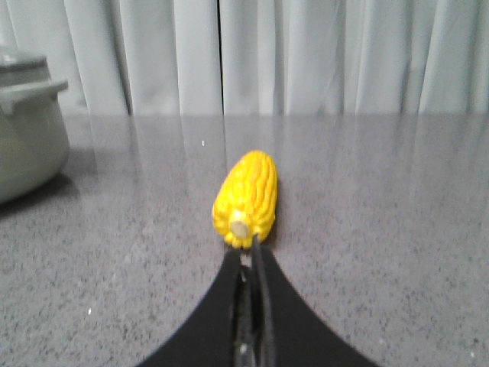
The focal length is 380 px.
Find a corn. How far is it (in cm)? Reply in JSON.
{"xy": [243, 209], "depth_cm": 28.7}
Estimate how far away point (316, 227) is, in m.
0.336
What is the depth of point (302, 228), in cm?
33.6
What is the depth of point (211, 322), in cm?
7.5
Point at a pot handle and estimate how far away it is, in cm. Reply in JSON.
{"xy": [12, 95], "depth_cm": 34.4}
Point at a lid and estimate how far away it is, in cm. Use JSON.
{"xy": [24, 61], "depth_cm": 37.6}
